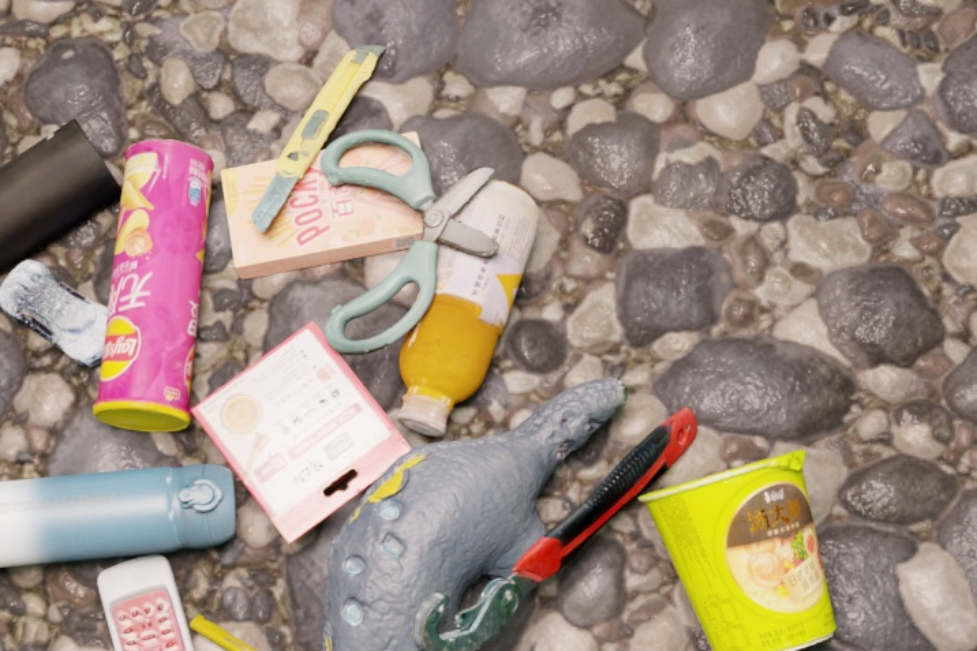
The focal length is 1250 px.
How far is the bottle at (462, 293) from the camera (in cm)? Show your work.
Edge pixels: (514, 184), (415, 433)
Real size across the line of sight ≈ 19.5 cm
Size in the image = √((514 - 415)² + (433 - 184)²) = 268 px
Depth = focal length × real size / size in the image = 1250 × 19.5 / 268 = 91.0 cm
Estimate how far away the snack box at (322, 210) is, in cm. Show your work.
Edge pixels: (230, 250), (421, 214)
Real size across the line of sight ≈ 15.0 cm
Size in the image = √((421 - 230)² + (250 - 214)²) = 194 px
Depth = focal length × real size / size in the image = 1250 × 15.0 / 194 = 96.6 cm
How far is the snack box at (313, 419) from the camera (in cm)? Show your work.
Edge pixels: (250, 365), (351, 499)
Real size across the line of sight ≈ 12.3 cm
Size in the image = √((351 - 250)² + (499 - 365)²) = 168 px
Depth = focal length × real size / size in the image = 1250 × 12.3 / 168 = 91.5 cm
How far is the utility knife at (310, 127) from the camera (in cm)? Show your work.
Edge pixels: (371, 46), (252, 223)
Real size across the line of sight ≈ 16.5 cm
Size in the image = √((371 - 252)² + (223 - 46)²) = 213 px
Depth = focal length × real size / size in the image = 1250 × 16.5 / 213 = 96.8 cm
